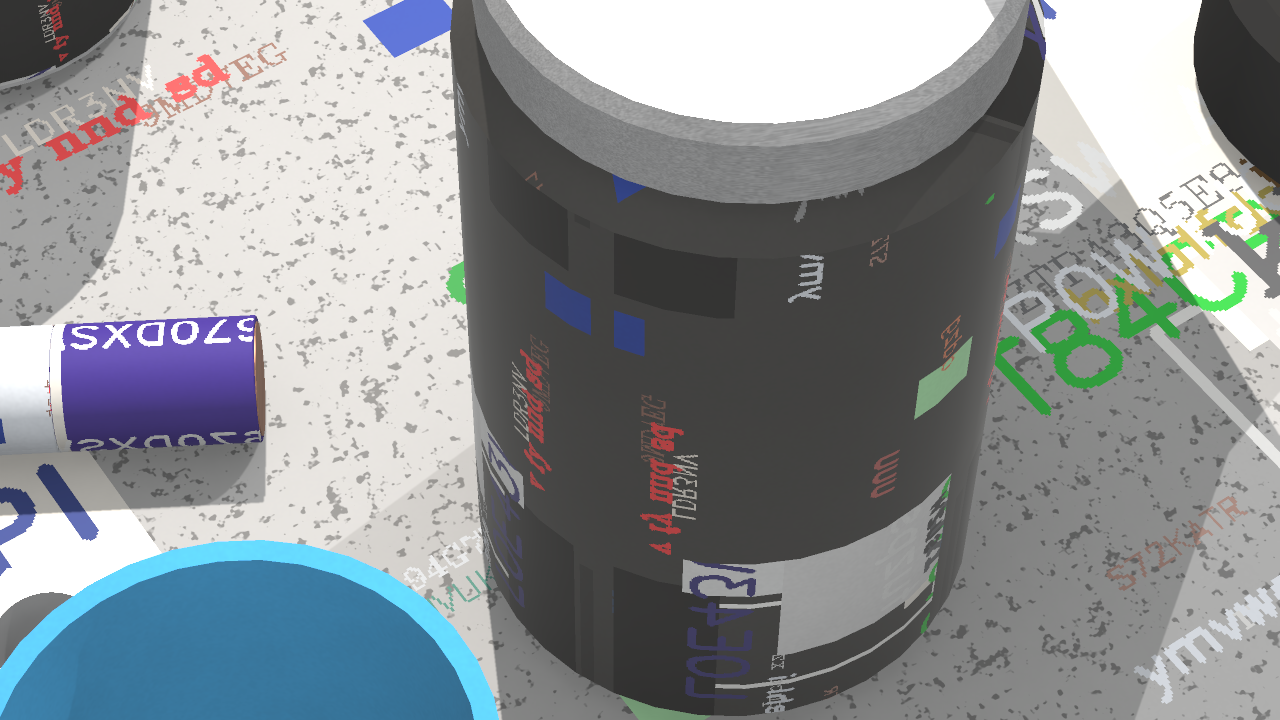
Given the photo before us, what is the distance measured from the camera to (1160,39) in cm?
58.0

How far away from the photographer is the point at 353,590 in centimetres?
40.0

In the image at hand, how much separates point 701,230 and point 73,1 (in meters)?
0.20

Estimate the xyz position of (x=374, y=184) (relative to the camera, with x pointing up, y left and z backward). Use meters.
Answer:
(0.031, 0.047, -0.559)

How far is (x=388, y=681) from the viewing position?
0.41 m

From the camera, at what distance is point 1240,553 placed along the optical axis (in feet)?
1.69

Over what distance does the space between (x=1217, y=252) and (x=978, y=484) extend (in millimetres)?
66

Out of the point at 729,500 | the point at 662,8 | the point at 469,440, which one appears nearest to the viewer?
the point at 662,8

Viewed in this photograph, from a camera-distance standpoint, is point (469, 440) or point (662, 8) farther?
point (469, 440)

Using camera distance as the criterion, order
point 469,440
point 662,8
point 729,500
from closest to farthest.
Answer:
point 662,8
point 729,500
point 469,440

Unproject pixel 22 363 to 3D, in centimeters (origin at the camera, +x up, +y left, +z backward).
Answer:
(-0.1, 9.9, -51.0)

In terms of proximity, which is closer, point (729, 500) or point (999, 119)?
point (999, 119)

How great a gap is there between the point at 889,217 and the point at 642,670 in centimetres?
11.0

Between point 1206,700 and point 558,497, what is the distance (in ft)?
0.37

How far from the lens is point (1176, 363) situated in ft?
1.76

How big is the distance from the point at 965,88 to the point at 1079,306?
15.8 centimetres

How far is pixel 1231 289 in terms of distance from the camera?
0.55 metres

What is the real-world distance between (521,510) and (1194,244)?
0.15 metres

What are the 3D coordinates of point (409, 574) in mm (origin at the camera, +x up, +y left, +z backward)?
(-35, 37, -511)

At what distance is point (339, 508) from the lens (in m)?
0.52

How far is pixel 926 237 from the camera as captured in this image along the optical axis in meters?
0.40

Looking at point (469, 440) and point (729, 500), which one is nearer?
point (729, 500)

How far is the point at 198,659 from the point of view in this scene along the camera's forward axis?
41.4 cm
